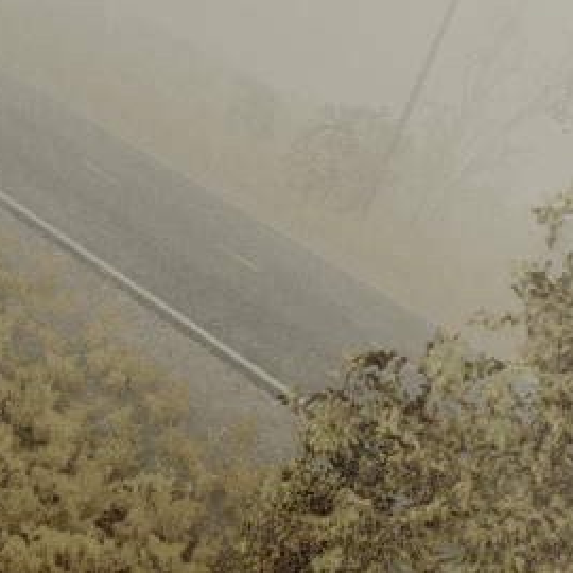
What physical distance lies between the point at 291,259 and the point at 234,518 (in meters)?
10.3

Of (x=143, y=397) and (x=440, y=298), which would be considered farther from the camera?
(x=440, y=298)

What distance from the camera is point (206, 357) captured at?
13251 millimetres

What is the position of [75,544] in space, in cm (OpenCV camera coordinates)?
(-241, 302, 790)

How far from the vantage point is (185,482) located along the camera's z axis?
9.96m

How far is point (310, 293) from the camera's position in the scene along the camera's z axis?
676 inches

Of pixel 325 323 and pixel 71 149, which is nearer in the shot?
pixel 325 323

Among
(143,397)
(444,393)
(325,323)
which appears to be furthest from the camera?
(325,323)

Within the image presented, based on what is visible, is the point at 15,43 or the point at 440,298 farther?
the point at 15,43

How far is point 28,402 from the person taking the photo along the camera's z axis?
10.0 meters

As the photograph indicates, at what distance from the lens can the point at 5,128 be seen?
66.8ft

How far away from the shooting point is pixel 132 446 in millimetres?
10352

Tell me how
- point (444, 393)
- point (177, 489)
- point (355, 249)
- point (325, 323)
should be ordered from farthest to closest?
point (355, 249) > point (325, 323) > point (177, 489) > point (444, 393)

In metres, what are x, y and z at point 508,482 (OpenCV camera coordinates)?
(2.84, 2.51, 8.19)

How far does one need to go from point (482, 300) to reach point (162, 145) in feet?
41.5

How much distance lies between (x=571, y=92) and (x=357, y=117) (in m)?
9.20

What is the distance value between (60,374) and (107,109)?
18365mm

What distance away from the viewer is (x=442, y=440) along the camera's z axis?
7253 mm

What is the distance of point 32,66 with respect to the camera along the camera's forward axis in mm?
29061

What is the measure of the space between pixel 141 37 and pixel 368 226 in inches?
866
